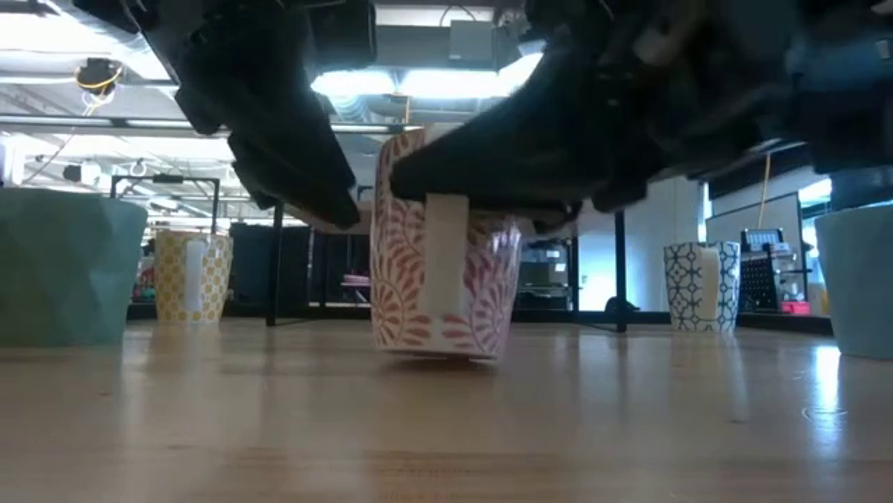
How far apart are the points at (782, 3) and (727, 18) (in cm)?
1.4
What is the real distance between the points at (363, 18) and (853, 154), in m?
0.248
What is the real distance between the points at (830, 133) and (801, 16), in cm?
13.0
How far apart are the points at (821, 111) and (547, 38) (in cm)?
11.9
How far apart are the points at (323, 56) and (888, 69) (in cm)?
26.2
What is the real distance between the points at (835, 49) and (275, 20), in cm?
22.2
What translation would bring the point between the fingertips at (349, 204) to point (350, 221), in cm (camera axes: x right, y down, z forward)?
-0.2, 0.7, 1.2
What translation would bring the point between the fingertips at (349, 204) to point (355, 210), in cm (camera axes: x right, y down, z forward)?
0.0, 0.1, 1.5
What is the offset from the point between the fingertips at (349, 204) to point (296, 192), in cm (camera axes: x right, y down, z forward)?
-3.1, -0.8, 1.9
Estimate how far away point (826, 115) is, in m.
0.183
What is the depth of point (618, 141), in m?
0.155
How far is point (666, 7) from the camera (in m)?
0.139
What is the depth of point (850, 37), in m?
0.177
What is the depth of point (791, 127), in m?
0.183
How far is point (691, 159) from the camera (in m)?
0.180
